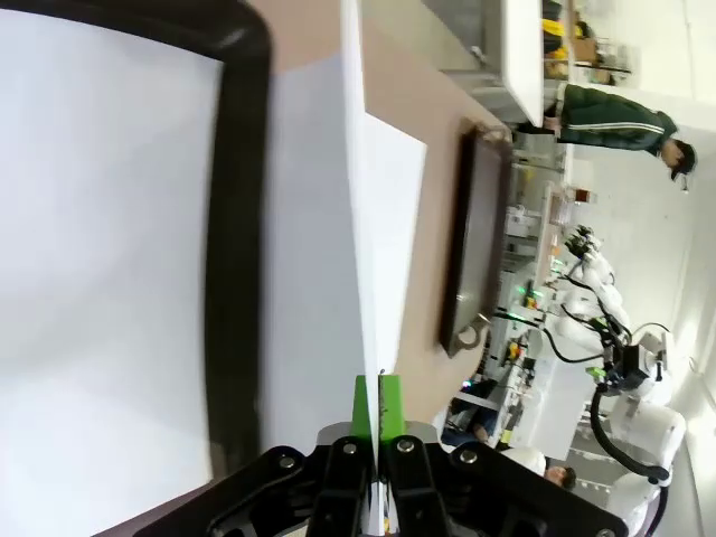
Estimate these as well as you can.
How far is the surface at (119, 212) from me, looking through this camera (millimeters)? 181 millimeters
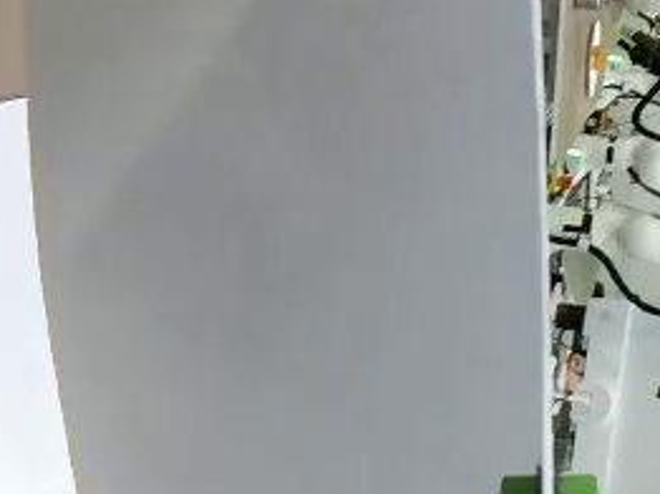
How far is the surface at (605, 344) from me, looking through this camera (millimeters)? 2452 millimeters
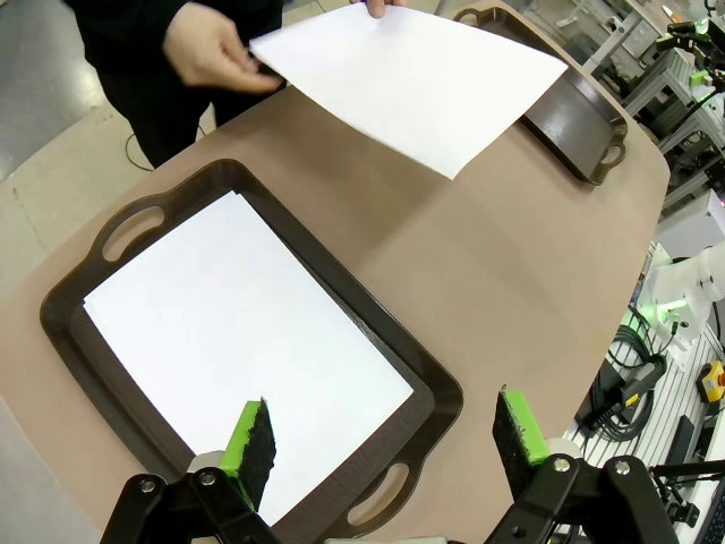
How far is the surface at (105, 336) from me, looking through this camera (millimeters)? 363 millimeters
